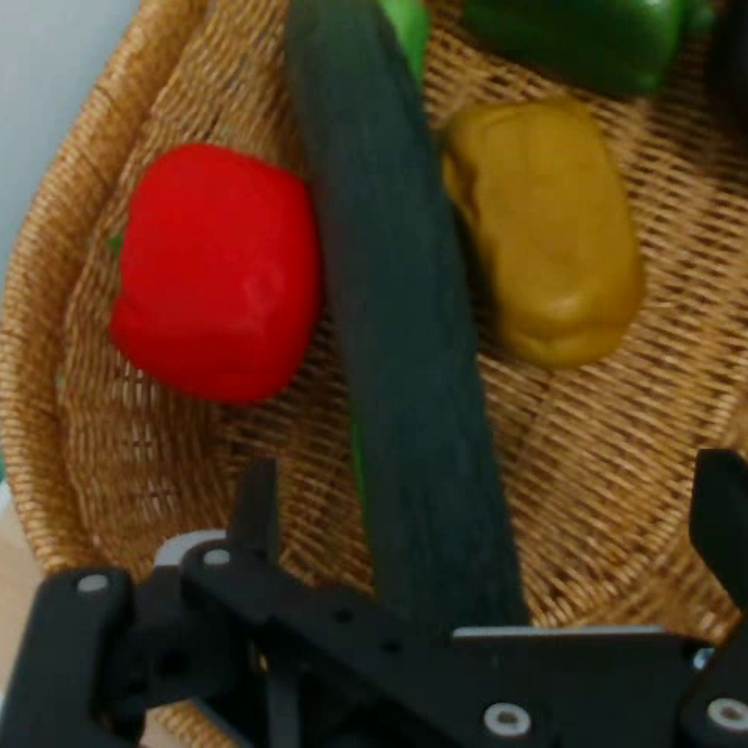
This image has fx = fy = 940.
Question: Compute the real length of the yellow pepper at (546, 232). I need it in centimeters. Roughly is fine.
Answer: 9 cm

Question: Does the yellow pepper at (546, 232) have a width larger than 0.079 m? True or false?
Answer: false

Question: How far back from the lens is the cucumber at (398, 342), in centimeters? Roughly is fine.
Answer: 24 cm

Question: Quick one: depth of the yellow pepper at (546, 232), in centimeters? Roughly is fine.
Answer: 28 cm

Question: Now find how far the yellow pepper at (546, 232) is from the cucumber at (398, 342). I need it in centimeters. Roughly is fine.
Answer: 7 cm

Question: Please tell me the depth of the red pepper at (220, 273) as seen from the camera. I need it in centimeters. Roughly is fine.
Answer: 27 cm

